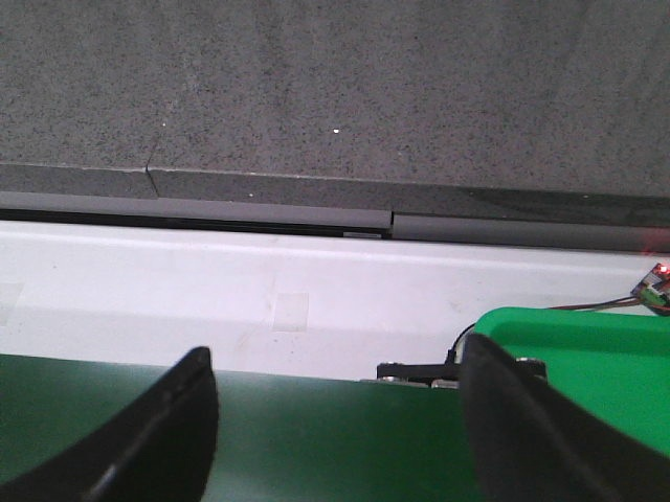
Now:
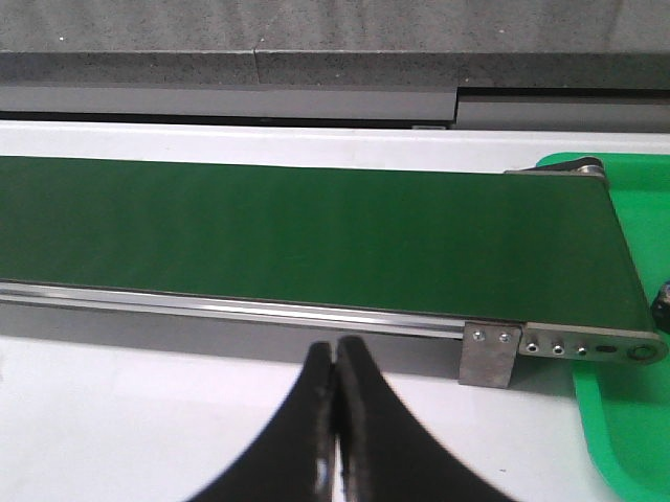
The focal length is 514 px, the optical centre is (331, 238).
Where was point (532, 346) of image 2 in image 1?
out of view
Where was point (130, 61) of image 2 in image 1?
out of view
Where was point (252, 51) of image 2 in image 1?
[144, 169]
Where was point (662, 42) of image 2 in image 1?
[625, 172]
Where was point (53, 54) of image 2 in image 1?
out of view
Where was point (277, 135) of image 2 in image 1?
[187, 246]
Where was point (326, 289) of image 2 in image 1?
out of view
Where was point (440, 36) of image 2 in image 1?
[371, 148]
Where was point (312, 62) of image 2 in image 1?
[219, 182]
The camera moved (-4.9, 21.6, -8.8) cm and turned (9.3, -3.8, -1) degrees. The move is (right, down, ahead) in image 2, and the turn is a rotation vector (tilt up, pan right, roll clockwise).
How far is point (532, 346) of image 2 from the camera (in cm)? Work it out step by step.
Match in image 1: out of view, so can't triangulate
Estimated depth: about 32.0 cm
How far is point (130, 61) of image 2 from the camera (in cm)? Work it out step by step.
Match in image 1: out of view, so can't triangulate
Estimated depth: about 59.4 cm
